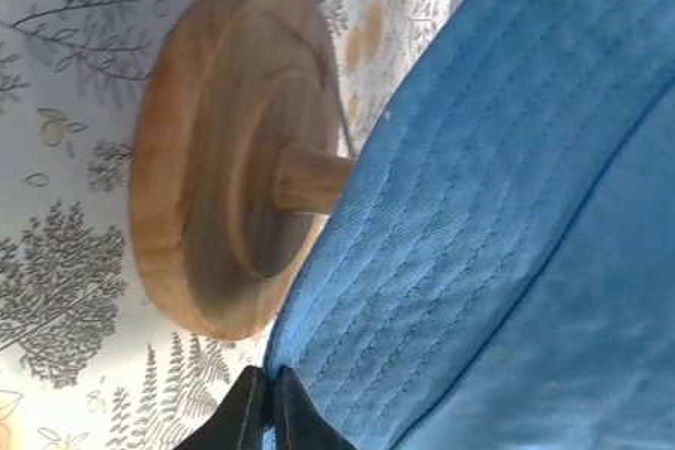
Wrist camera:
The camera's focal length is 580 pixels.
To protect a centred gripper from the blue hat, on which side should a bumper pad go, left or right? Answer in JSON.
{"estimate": "right"}
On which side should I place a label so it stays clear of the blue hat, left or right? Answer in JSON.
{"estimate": "left"}
